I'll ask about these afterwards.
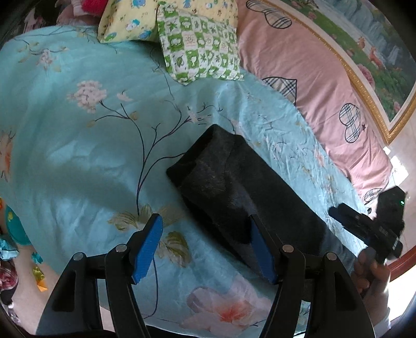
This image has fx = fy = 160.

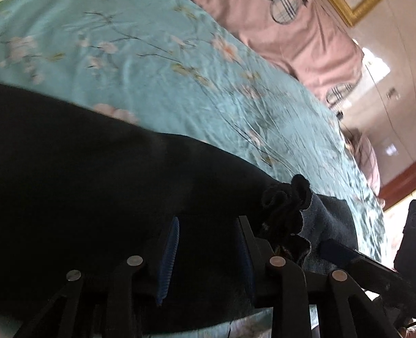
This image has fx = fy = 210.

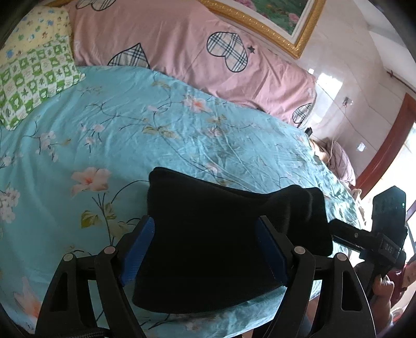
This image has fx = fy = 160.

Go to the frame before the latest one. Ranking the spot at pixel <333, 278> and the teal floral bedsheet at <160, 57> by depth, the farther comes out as the teal floral bedsheet at <160, 57>.
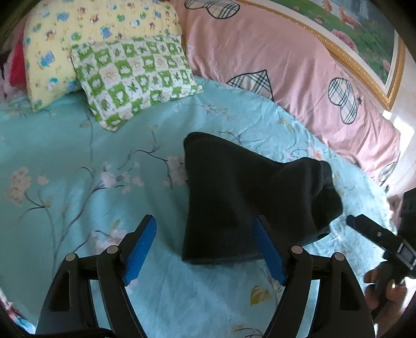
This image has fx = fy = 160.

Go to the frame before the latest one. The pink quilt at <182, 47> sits 448 millimetres from the camera.
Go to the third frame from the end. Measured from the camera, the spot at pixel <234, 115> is 330 millimetres away.
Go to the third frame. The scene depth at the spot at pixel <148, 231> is 100 millimetres.
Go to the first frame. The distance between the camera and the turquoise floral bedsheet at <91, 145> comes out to 132 millimetres.
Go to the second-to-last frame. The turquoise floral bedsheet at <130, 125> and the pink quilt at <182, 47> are 390 millimetres apart.
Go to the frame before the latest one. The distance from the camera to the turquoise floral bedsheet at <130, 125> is 319 millimetres.
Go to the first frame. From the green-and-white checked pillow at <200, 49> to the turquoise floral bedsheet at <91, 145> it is 340 millimetres.
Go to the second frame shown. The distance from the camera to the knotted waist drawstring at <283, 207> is 174 millimetres.
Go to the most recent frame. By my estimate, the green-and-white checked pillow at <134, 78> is 282 millimetres from the camera.
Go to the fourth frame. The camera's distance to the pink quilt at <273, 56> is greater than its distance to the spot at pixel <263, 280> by 237 millimetres.
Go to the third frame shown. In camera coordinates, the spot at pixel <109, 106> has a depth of 334 millimetres.
